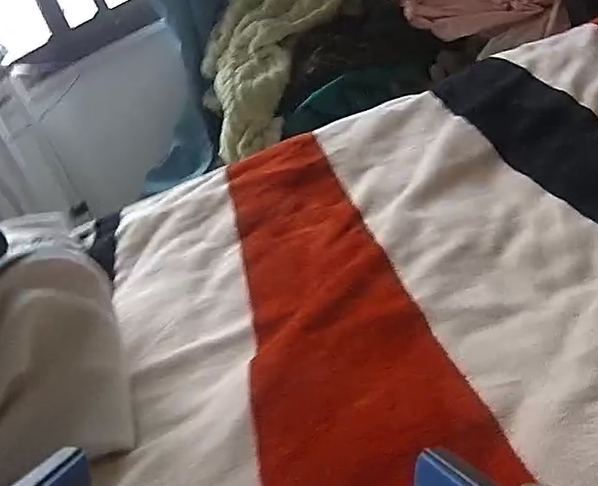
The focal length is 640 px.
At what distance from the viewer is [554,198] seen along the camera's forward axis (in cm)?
37.1

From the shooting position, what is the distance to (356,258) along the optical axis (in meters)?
0.396

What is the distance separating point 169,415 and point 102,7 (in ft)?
5.419

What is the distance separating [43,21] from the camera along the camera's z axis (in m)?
1.712

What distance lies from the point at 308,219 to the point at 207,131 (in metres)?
1.125

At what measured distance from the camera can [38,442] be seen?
29.6 cm

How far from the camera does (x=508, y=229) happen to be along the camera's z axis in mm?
359

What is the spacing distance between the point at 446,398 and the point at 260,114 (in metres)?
1.111

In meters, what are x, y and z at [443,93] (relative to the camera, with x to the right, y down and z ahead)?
(0.137, -0.143, 0.590)

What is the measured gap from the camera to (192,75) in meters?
1.566

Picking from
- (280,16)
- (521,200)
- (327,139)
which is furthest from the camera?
(280,16)

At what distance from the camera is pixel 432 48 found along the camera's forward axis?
4.128 ft

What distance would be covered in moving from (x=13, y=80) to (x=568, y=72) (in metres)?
1.460

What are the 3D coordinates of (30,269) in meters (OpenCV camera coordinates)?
(-0.152, 0.013, 0.344)

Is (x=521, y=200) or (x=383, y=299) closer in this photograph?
(x=383, y=299)

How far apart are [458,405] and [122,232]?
0.448 m

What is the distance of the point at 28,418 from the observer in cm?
30.1

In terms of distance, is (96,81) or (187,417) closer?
(187,417)

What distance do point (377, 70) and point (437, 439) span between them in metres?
1.112

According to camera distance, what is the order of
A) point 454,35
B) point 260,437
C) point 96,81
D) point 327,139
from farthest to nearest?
point 96,81 → point 454,35 → point 327,139 → point 260,437

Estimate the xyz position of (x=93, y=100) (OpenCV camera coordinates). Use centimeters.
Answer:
(-54.7, -39.1, 165.3)

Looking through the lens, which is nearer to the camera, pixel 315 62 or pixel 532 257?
pixel 532 257

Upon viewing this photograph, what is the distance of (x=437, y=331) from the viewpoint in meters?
0.290
